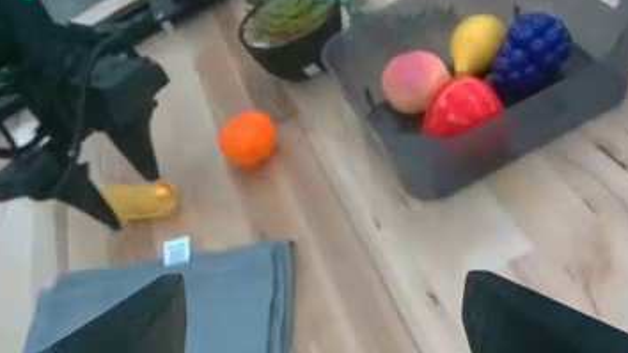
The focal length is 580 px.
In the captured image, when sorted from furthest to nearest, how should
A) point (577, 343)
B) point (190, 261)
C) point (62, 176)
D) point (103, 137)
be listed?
point (103, 137)
point (190, 261)
point (62, 176)
point (577, 343)

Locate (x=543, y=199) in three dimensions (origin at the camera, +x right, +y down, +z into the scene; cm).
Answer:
(15.6, 1.6, 40.4)

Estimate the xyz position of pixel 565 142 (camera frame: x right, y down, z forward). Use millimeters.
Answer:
(179, -24, 427)

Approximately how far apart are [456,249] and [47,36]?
1.118 ft

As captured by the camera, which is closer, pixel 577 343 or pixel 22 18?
pixel 577 343

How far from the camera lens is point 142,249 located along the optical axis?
1.660 ft

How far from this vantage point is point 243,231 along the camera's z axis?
48.0 centimetres

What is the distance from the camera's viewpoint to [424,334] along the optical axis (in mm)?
371

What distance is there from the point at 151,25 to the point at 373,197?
441mm

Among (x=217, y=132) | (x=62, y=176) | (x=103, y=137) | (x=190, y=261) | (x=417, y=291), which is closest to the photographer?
(x=417, y=291)

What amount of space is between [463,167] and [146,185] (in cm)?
27.2

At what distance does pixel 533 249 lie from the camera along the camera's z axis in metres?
0.384

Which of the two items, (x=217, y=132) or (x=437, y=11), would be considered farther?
(x=217, y=132)

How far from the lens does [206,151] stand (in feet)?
1.846

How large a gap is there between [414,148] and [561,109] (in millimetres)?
108

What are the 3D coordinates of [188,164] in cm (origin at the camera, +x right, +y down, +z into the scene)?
(-12.3, -1.2, 55.9)

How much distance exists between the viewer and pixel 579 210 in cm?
39.0

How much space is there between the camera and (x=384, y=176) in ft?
1.526

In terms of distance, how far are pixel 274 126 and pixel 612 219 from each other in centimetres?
27.4

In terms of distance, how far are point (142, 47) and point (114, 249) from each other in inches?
12.79

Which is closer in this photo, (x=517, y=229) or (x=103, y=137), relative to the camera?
(x=517, y=229)

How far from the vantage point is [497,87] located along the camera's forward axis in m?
0.455

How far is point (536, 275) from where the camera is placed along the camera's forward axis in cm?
37.1
